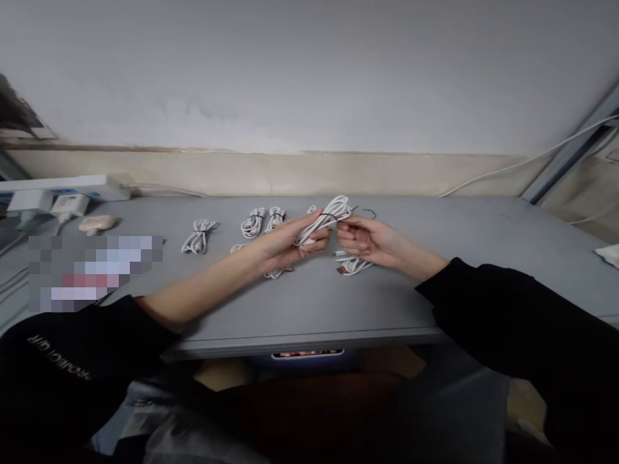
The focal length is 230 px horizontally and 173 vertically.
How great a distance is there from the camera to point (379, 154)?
1.572 feet

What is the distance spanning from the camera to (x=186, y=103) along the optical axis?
407 millimetres

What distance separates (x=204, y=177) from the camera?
50.8cm

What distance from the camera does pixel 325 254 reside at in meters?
0.358

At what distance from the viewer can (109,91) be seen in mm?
393

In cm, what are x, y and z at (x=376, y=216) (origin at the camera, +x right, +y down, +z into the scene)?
(14.0, -4.3, 46.6)

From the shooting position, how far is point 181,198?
0.536 meters

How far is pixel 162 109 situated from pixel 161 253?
1.077ft

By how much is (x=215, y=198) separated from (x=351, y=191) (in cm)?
31.1

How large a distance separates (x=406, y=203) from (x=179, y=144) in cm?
49.6

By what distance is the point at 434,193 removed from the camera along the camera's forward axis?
53.8cm

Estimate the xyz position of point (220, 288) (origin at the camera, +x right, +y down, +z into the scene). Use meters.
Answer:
(-0.091, 0.077, 0.250)

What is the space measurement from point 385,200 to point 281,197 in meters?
0.247

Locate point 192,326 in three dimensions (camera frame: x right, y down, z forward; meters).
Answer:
(-0.120, 0.130, 0.254)

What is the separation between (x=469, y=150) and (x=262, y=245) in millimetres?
516

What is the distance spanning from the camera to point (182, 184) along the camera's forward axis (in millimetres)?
520

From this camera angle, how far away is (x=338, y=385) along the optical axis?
1.841 feet
